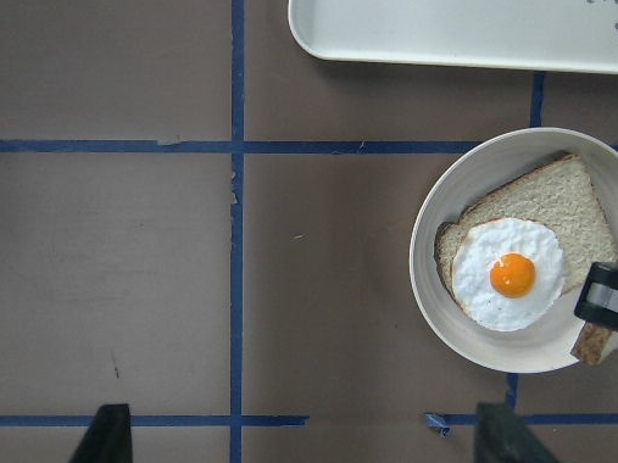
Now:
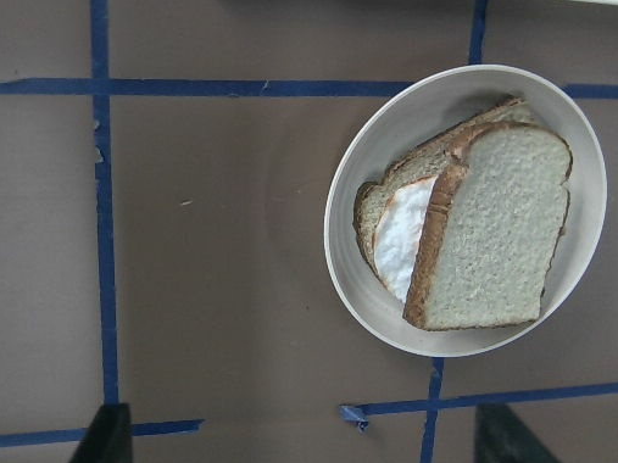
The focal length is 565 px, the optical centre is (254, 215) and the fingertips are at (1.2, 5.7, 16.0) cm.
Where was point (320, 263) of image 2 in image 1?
[407, 288]
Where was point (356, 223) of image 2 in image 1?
[436, 255]
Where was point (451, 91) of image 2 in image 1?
[515, 149]
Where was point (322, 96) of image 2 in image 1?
[407, 153]
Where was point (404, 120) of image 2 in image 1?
[475, 171]
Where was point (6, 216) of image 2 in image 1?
[165, 243]
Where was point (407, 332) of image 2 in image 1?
[483, 349]
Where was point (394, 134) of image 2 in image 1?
[467, 183]
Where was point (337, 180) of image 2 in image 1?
[419, 220]
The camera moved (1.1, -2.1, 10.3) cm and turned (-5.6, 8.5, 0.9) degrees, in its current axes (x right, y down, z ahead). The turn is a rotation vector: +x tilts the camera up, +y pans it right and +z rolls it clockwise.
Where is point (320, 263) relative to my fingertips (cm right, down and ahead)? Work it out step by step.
Same point in image 1: (407, 288)
Lens distortion: small
Without the rotation = (407, 288) rotated by (5.6, -8.5, -0.9) degrees = (320, 229)
Parallax in y = 229 - 263 = -34 px
Pixels from centre = 229 - 215 = 14 px
Depth = (focal length * move down - pixels from centre * move ahead) / parallax = (565 * (-2.1) - 14 * 10.3) / (-34) = (-1186.5 - 144.2) / (-34) = -1330.7 / (-34) = 39.1 cm
Right of the camera = (x - centre x) * depth / focal length = (320 - 254) * 39.1 / 565 = 4.6 cm
Down from the camera = (y - centre y) * depth / focal length = (263 - 215) * 39.1 / 565 = 3.3 cm
From the fingertips = (right, down, depth) - fingertips = (4.6, 3.3, 39.1) - (1.2, 5.7, 16.0) = (3.4, -2.4, 23.1) cm
Would the fingertips close on that exact spot? no
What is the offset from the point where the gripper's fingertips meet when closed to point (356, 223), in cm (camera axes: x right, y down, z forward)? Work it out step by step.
Same point in image 1: (436, 255)
Lens distortion: small
Without the rotation = (436, 255) rotated by (5.6, -8.5, -0.9) degrees = (347, 197)
Parallax in y = 197 - 223 = -26 px
Pixels from centre = 197 - 215 = -18 px
Depth = (focal length * move down - pixels from centre * move ahead) / parallax = (565 * (-2.1) - (-18) * 10.3) / (-26) = (-1186.5 - (-185.4)) / (-26) = -1001.1 / (-26) = 38.5 cm
Right of the camera = (x - centre x) * depth / focal length = (356 - 254) * 38.5 / 565 = 7.0 cm
Down from the camera = (y - centre y) * depth / focal length = (223 - 215) * 38.5 / 565 = 0.5 cm
From the fingertips = (right, down, depth) - fingertips = (7.0, 0.5, 38.5) - (1.2, 5.7, 16.0) = (5.8, -5.2, 22.5) cm
Would the fingertips close on that exact spot? no
